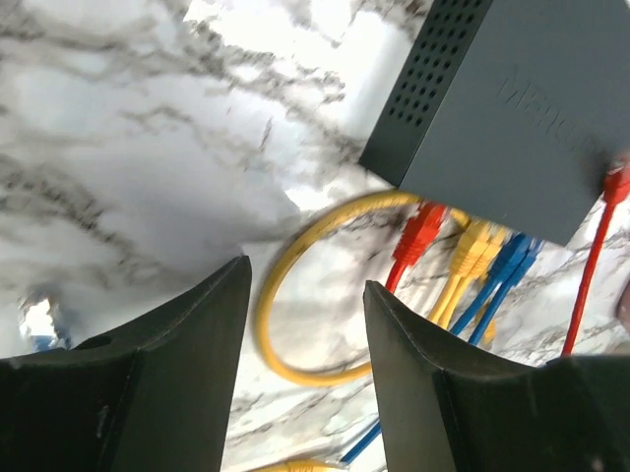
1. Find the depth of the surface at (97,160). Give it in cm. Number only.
10.9
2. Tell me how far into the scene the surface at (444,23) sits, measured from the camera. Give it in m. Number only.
0.132
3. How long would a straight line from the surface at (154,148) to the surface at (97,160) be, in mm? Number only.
16
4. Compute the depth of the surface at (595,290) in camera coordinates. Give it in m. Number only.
0.380
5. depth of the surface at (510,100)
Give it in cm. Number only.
14.2
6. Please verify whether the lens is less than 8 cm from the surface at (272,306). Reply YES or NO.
NO.
